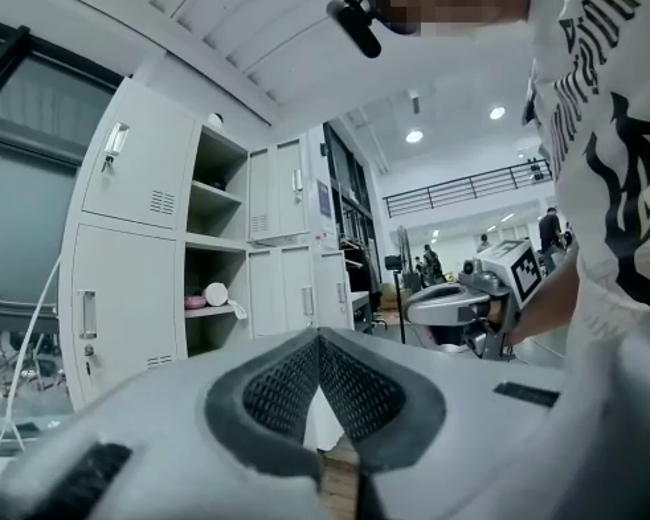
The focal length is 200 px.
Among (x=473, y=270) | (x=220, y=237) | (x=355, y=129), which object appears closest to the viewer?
(x=473, y=270)

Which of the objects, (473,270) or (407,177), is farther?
(407,177)

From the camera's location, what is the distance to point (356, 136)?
183.41 inches

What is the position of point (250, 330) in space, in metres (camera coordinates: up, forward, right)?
(-0.263, 0.701, -0.267)

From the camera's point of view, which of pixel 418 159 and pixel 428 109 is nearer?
pixel 428 109

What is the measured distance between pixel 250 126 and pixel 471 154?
6.89 m

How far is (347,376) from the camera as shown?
8.9 cm

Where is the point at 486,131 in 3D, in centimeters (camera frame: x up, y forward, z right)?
(388.9, 461.7, 528.6)

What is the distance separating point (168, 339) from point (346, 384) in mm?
569

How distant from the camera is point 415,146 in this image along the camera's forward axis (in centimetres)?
548.1

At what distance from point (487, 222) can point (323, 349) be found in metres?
7.67

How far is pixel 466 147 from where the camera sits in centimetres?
511.6

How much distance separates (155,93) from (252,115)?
1261 millimetres

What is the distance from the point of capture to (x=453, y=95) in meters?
3.59

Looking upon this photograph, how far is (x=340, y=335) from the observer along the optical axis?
10.7 centimetres

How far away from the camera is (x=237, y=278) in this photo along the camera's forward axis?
0.77m

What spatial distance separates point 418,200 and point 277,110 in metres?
5.67

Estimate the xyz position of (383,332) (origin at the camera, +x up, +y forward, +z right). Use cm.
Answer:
(-120.8, 320.6, 95.1)

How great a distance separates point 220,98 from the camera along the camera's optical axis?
1.10 metres

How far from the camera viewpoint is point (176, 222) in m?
0.49

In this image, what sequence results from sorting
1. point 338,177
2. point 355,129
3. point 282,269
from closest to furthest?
1. point 282,269
2. point 338,177
3. point 355,129

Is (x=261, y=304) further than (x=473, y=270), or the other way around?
(x=261, y=304)

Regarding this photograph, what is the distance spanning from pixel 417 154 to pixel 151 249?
741.9 cm
